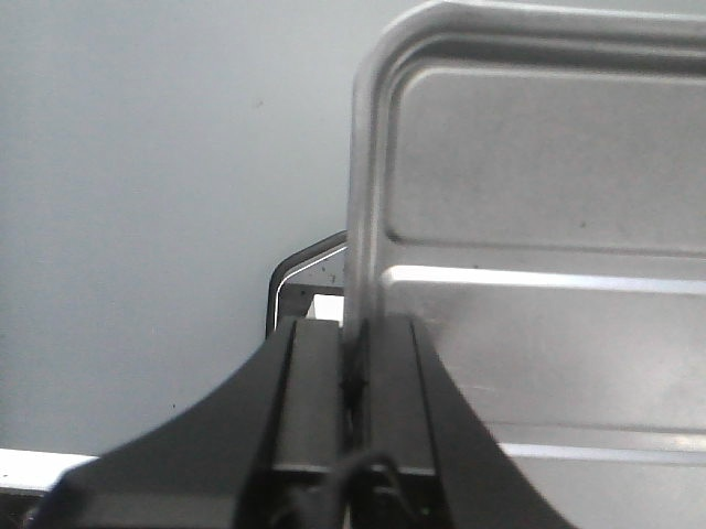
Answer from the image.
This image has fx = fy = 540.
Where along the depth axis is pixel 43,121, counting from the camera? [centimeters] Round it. 102 centimeters
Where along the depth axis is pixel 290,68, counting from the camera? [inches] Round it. 38 inches
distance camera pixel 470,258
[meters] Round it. 0.13 meters
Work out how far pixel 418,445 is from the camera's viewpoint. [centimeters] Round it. 8 centimeters
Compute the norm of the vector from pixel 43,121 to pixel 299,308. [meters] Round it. 0.62 meters
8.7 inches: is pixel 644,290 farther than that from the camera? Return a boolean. false
